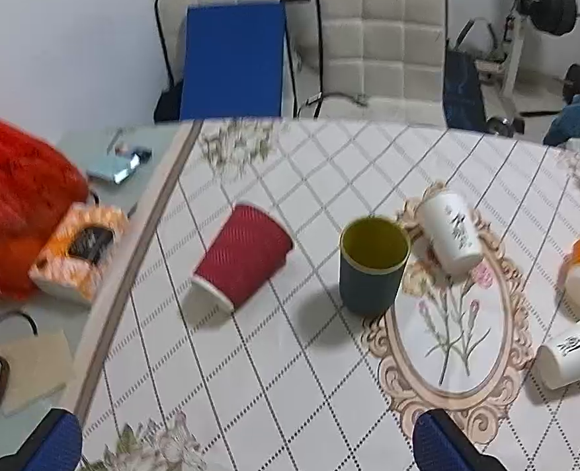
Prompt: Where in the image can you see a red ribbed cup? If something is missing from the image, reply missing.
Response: (241, 257)

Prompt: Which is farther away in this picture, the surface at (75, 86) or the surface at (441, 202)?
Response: the surface at (75, 86)

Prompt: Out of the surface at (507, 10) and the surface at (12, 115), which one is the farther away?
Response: the surface at (507, 10)

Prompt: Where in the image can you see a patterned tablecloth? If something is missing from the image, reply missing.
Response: (282, 439)

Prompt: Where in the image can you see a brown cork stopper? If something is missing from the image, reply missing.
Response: missing

